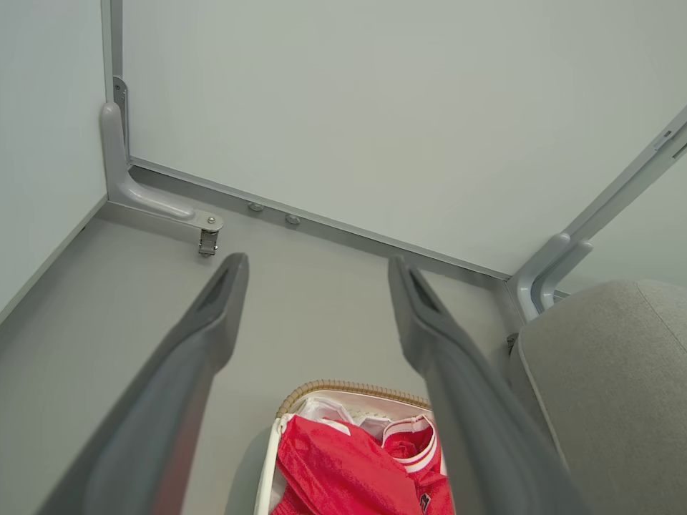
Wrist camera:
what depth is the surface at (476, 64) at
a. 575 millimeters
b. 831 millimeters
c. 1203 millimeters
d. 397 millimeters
a
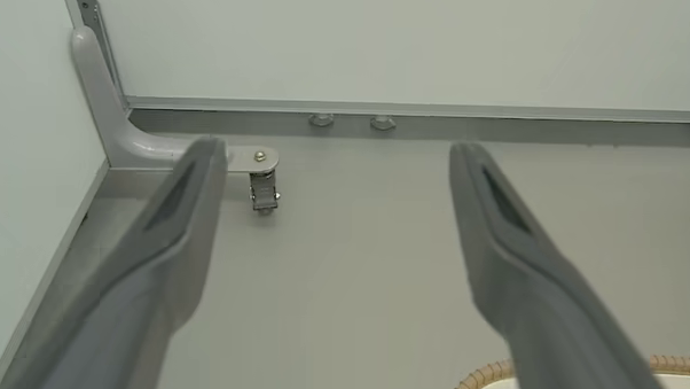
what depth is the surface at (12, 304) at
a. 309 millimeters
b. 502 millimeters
b
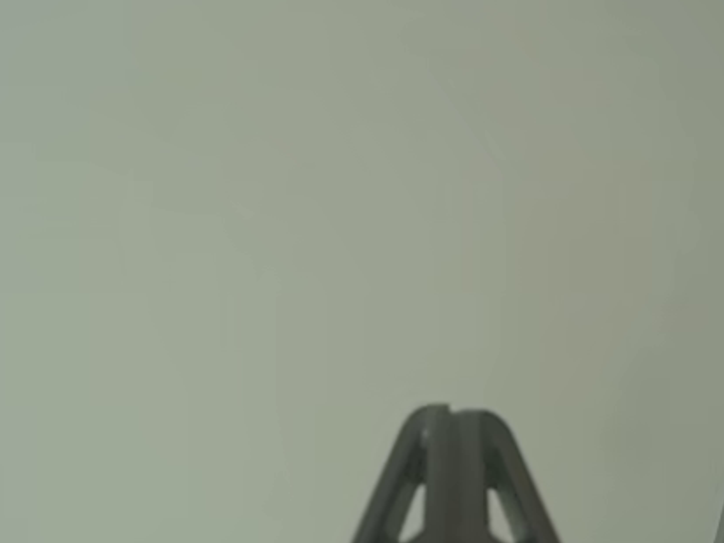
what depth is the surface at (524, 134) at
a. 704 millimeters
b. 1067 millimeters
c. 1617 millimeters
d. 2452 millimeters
a
